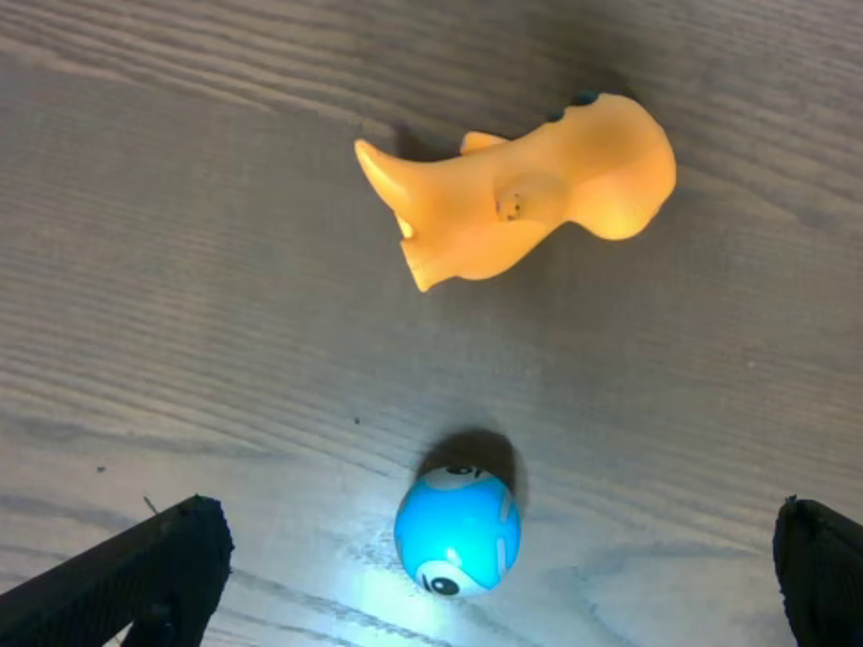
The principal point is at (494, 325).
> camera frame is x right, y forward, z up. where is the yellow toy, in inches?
(1.6, 10.3, 2.7)
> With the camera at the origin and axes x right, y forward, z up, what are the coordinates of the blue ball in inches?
(-0.6, 9.9, -3.4)
